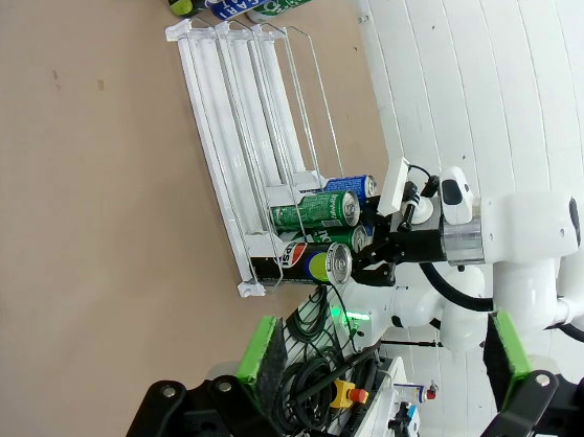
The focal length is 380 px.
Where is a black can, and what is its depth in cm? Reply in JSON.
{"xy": [307, 262], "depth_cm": 47.2}
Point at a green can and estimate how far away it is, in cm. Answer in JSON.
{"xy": [335, 209], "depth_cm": 50.8}
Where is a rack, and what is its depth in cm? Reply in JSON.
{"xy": [232, 61], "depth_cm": 52.4}
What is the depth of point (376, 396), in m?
1.113
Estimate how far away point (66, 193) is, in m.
0.309
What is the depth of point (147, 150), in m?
0.399
